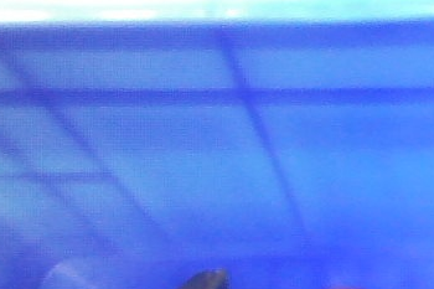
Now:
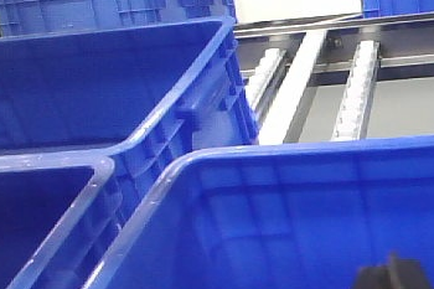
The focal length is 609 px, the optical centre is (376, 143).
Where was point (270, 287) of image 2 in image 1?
[95, 239]
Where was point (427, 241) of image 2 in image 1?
[400, 189]
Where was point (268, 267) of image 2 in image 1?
[77, 216]
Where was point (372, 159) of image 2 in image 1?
[268, 45]
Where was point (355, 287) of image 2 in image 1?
on the gripper
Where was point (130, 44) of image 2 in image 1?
out of view
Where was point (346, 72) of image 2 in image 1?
out of view
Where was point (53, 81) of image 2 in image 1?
out of view
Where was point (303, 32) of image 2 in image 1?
out of view
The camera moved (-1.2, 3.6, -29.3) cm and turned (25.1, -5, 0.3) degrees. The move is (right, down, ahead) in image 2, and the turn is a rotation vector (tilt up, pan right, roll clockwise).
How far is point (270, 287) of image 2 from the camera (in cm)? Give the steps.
Same point in image 1: (95, 239)
Lens distortion: small
Without the rotation = (95, 239) rotated by (-25.1, 5, -0.3) degrees = (114, 545)
Disparity in y = 545 − 287 = 258 px
Pixels from centre = 545 − 143 = 402 px
Depth = (focal length × move down − pixels from centre × move ahead) / disparity = (609 × 3.6 − 402 × (-29.3)) / 258 = (2192.4 − (-11778.6)) / 258 = 13971 / 258 = 54.2 cm
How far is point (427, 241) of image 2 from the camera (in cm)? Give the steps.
Same point in image 1: (400, 189)
Lens distortion: small
Without the rotation = (400, 189) rotated by (-25.1, 5, -0.3) degrees = (463, 488)
Disparity in y = 488 − 241 = 247 px
Pixels from centre = 488 − 143 = 345 px
Depth = (focal length × move down − pixels from centre × move ahead) / disparity = (609 × 3.6 − 345 × (-29.3)) / 247 = (2192.4 − (-10108.5)) / 247 = 12300.9 / 247 = 49.8 cm
